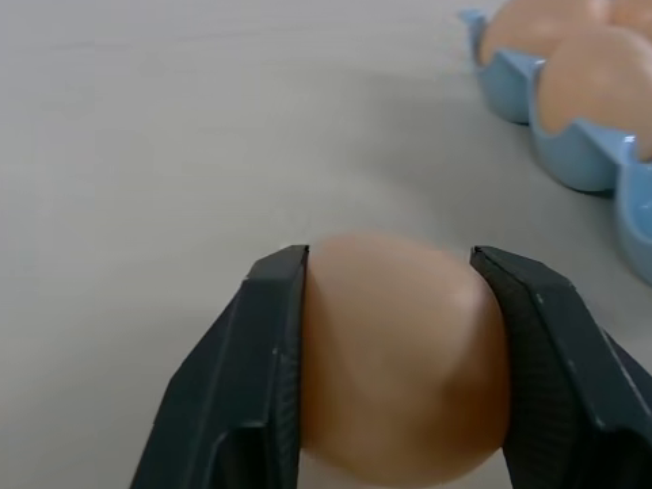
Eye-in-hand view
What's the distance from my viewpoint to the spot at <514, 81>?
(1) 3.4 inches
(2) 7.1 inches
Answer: (2) 7.1 inches
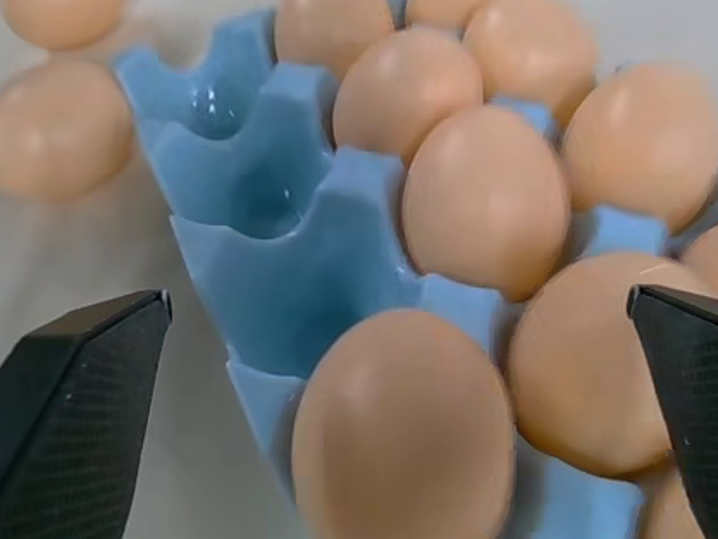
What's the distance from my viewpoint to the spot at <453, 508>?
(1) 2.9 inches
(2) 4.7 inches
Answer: (2) 4.7 inches
